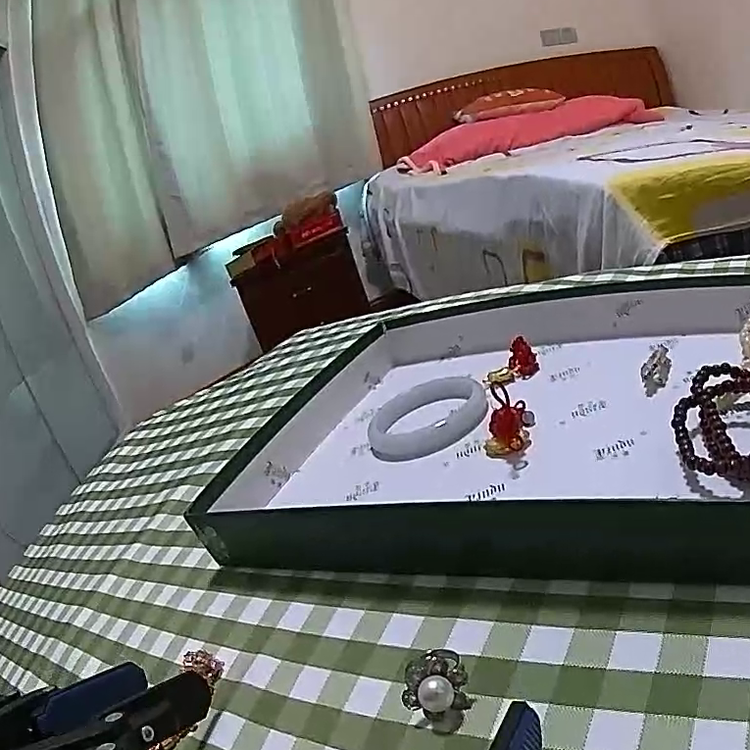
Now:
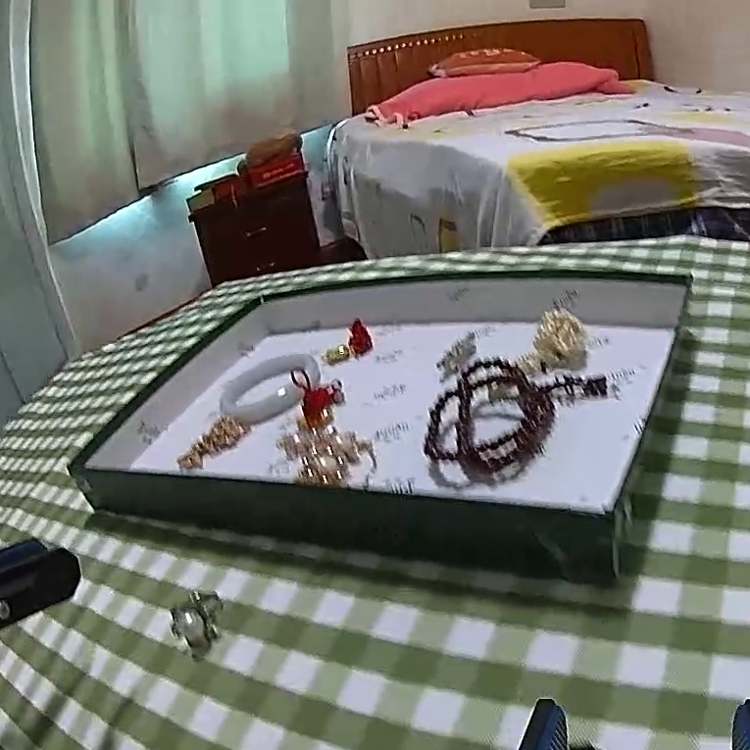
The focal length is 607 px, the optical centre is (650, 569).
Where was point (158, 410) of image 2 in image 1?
[284, 450]
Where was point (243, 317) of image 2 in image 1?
[364, 348]
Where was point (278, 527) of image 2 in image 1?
[513, 563]
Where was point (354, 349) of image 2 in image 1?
[519, 370]
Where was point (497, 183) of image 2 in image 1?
[599, 204]
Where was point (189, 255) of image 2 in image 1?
[235, 321]
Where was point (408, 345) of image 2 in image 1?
[582, 362]
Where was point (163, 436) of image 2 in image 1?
[295, 478]
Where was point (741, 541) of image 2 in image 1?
out of view
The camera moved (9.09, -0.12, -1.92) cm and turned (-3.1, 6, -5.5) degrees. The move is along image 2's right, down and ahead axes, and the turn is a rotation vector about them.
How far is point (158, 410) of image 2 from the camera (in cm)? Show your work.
Same point in image 1: (284, 450)
Lens distortion: too large to triangulate
Estimated depth: about 28.4 cm
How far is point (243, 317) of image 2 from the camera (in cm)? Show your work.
Same point in image 1: (364, 348)
Lens distortion: too large to triangulate
Estimated depth: about 34.5 cm
